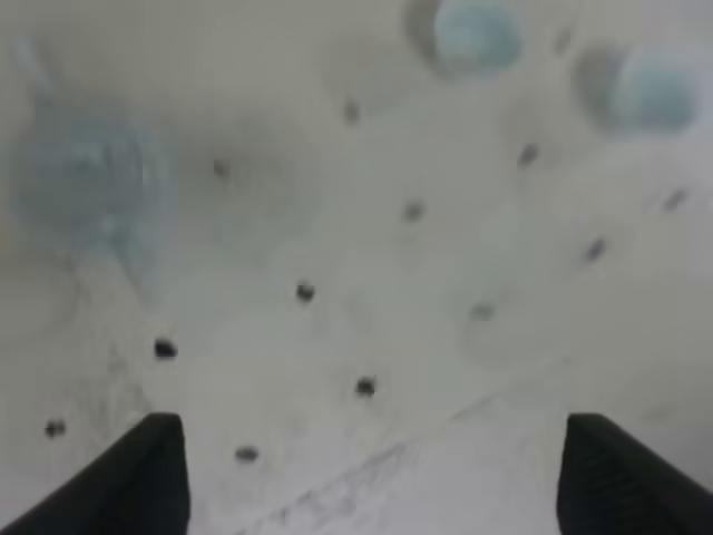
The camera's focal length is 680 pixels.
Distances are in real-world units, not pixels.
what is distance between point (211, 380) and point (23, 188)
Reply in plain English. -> Point (23, 188) lies at a distance from point (211, 380) of about 0.136 m.
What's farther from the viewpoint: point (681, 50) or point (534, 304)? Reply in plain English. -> Of point (681, 50) and point (534, 304), the one with the larger depth is point (681, 50).
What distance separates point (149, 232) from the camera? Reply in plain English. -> From the viewpoint of this photo, point (149, 232) is 0.356 m away.
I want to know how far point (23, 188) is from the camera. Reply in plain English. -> The depth at point (23, 188) is 0.348 m.
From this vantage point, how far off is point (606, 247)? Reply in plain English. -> The range from the camera to point (606, 247) is 0.413 m.
